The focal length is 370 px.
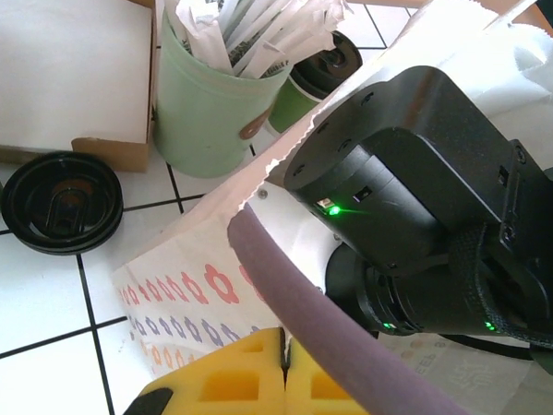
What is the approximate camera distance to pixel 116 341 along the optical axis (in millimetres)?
309

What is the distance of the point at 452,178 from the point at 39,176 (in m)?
0.326

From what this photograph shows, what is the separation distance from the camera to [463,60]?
0.150m

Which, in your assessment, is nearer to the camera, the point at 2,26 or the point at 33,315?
the point at 33,315

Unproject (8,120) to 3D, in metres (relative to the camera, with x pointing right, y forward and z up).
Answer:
(-0.235, 0.321, 0.076)

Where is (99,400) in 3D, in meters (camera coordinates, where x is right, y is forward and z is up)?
(-0.142, 0.289, -0.155)

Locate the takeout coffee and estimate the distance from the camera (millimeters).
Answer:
(324, 70), 356 millimeters

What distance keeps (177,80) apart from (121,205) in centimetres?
12.1

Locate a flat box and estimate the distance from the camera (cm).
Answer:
(70,65), 36.0 cm

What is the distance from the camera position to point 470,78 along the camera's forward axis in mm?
161

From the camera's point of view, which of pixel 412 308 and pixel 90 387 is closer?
pixel 412 308

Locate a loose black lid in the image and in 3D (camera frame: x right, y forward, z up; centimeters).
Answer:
(61,202), at (-18.8, 31.8, 0.4)

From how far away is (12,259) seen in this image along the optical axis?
1.005ft

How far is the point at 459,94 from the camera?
0.125 metres

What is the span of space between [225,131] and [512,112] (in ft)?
0.714

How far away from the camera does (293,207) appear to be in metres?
0.227

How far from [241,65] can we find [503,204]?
243mm

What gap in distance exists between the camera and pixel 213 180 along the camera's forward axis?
40.1 centimetres

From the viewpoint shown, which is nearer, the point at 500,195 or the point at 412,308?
the point at 500,195

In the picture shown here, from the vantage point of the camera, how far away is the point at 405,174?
0.394ft
